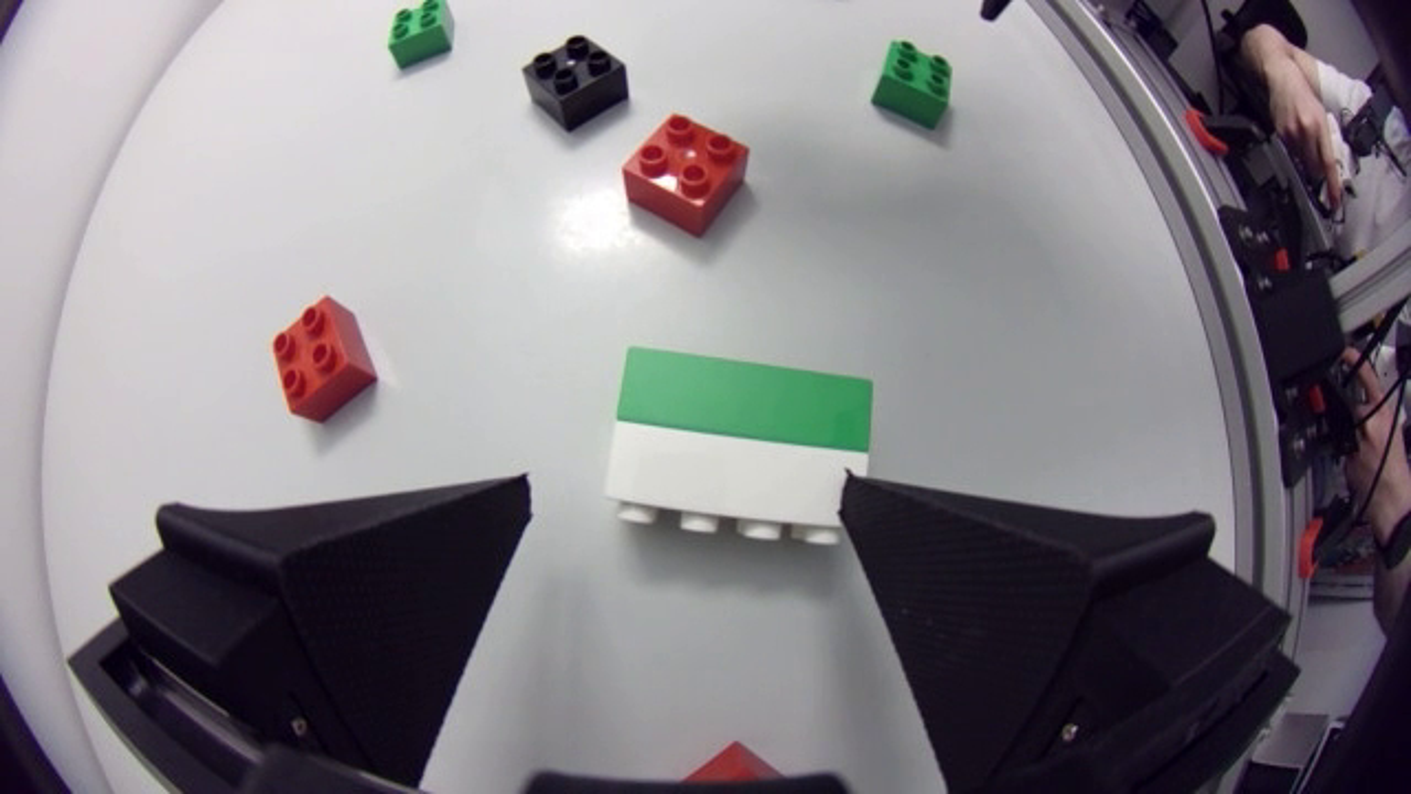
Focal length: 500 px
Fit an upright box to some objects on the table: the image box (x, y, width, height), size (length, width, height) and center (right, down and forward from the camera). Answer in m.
red toy brick: [686, 741, 94, 42], [0.027, 0.015, 0.018], [0.011, 0.110, 0.121] m
red toy brick: [273, 296, 104, 125], [0.034, 0.033, 0.022], [-0.134, -0.010, 0.138] m
red toy brick: [622, 115, 128, 121], [0.034, 0.034, 0.023], [-0.006, -0.073, 0.158] m
black toy brick: [523, 35, 105, 95], [0.035, 0.033, 0.023], [-0.052, -0.125, 0.167] m

